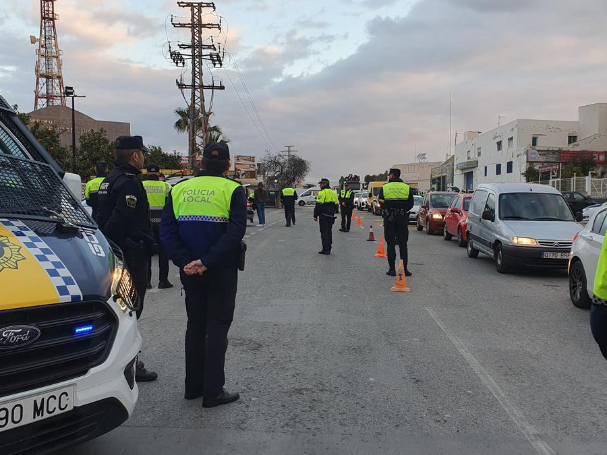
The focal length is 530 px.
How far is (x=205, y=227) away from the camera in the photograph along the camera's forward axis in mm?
4127

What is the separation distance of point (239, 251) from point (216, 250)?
22 cm

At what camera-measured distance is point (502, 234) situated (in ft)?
34.7

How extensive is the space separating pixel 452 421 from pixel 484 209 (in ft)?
29.7

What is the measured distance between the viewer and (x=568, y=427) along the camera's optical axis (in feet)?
12.3

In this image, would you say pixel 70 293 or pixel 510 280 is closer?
pixel 70 293

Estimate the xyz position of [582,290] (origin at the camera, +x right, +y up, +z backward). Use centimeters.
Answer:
(404, -91, -755)

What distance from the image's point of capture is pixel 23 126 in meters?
4.50

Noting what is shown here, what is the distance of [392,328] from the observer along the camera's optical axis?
6495mm

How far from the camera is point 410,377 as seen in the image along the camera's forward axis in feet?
15.7

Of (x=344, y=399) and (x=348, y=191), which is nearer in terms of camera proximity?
(x=344, y=399)

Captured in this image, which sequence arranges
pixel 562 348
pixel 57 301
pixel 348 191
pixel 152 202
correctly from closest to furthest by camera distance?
pixel 57 301
pixel 562 348
pixel 152 202
pixel 348 191

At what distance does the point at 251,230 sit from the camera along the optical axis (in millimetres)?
21749

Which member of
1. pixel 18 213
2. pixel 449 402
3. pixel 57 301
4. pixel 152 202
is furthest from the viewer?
pixel 152 202

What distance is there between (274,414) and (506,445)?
1.66m

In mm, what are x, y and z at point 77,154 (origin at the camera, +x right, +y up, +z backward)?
(-14881, 4801, -36077)

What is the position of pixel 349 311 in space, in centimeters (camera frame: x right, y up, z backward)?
(65, -117, -744)

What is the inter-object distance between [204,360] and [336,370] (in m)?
1.33

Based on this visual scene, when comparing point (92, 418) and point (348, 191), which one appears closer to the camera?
point (92, 418)

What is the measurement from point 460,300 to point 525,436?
15.2 feet

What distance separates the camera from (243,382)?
4710mm

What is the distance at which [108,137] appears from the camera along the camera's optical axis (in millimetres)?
60907

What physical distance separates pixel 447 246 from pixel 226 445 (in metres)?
13.5
